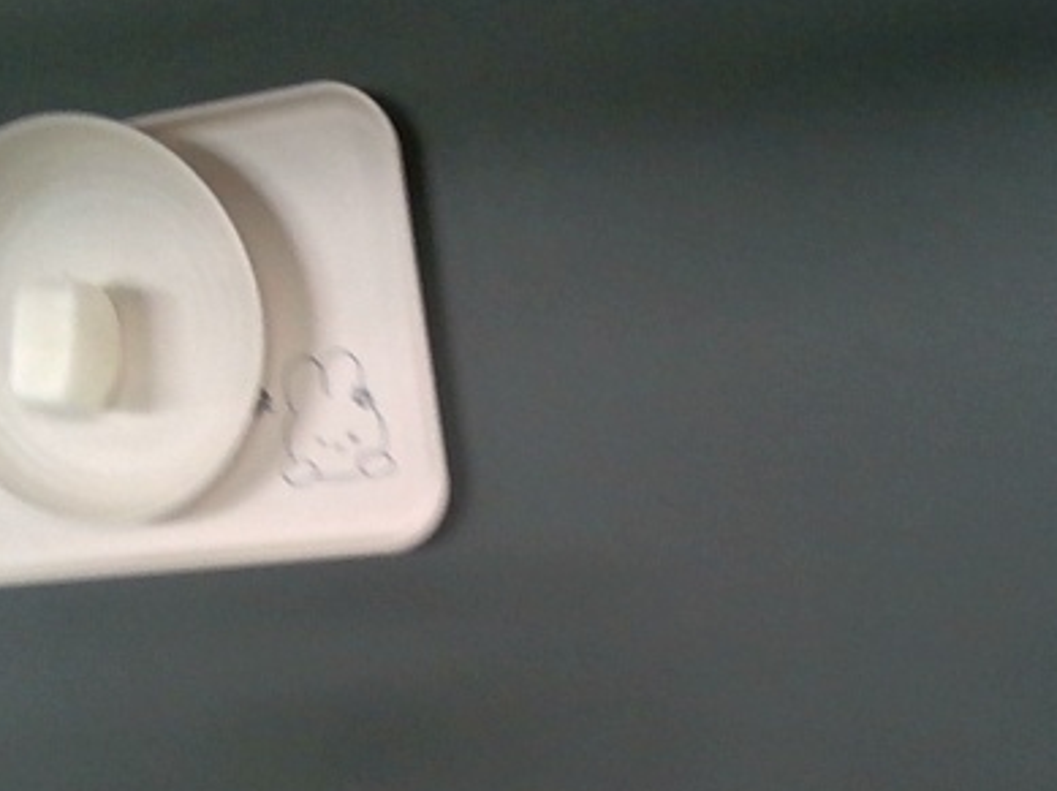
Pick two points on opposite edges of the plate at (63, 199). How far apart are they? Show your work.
True size: about 19.9 cm
Edges: (85, 115), (85, 517)
Apparent size = 517 - 115 = 402 px
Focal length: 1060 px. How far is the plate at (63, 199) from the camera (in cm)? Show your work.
Depth = focal length * true size / apparent size = 1060 * 19.9 / 402 = 52.5 cm
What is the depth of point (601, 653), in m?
0.503
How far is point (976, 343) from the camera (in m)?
0.445
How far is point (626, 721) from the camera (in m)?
0.506
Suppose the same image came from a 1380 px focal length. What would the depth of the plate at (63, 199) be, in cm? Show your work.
Depth = focal length * true size / apparent size = 1380 * 19.9 / 402 = 68.3 cm
